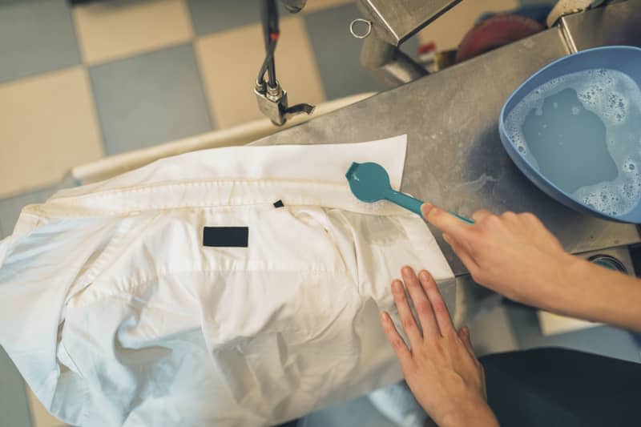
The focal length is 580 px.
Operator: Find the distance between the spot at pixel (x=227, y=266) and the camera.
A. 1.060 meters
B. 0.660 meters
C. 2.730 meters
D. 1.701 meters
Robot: B
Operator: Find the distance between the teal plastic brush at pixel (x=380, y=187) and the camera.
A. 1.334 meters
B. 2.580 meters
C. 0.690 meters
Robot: C
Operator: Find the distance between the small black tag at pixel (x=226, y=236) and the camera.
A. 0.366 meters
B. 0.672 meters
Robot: B
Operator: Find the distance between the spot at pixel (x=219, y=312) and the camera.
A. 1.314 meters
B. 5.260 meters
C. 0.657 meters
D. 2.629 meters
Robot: C
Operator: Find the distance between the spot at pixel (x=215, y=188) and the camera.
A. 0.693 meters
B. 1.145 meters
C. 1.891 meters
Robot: A
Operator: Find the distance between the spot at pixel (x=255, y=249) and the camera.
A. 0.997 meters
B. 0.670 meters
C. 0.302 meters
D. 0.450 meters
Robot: B
